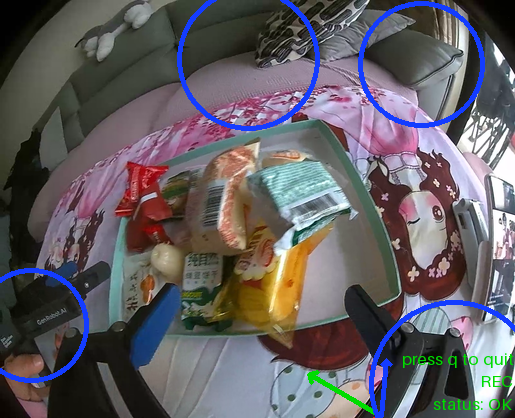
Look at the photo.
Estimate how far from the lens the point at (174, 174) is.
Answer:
27.4 cm.
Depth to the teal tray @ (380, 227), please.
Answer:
14.9 cm.
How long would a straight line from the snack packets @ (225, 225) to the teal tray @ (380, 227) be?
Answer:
12.8 cm.
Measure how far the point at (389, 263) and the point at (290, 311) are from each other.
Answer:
9.0 cm.
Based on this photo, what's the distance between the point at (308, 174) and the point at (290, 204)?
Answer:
3.4 cm.
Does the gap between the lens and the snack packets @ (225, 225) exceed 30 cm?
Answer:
No.
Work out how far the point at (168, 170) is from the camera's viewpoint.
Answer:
27.0 cm.
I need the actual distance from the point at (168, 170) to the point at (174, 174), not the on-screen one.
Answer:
1.1 cm.
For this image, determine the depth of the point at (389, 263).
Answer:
13.5 cm.
